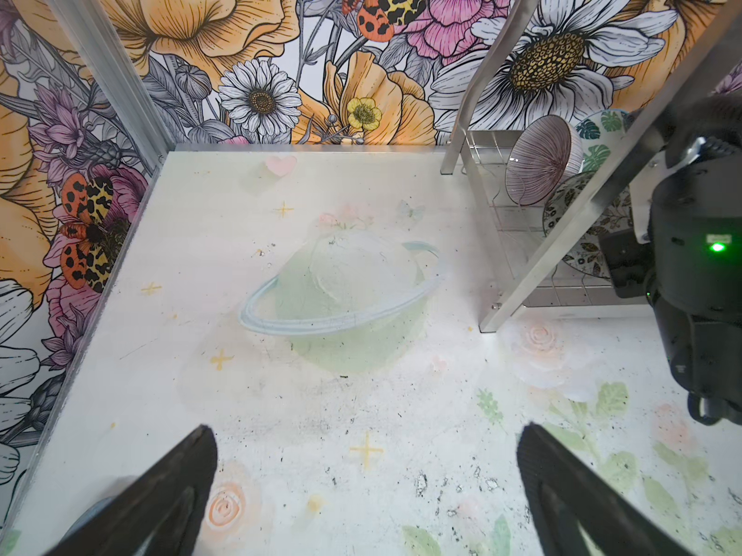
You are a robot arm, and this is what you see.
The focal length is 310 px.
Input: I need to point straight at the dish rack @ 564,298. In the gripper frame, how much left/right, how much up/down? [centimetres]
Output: right 26.4 centimetres, down 13.1 centimetres
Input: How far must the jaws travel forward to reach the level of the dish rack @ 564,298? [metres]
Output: approximately 0.289 metres
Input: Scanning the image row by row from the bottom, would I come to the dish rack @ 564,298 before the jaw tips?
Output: no
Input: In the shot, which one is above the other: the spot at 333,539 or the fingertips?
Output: the fingertips
